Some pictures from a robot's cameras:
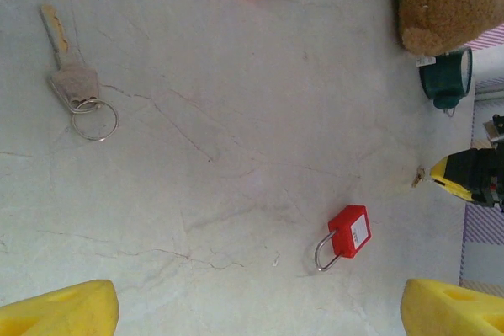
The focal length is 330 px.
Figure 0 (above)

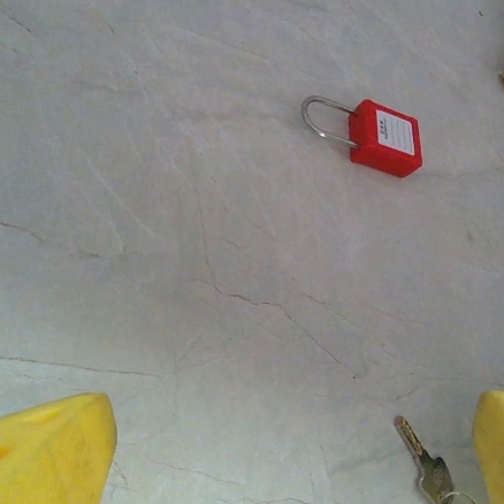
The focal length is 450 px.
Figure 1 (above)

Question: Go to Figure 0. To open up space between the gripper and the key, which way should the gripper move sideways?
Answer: right

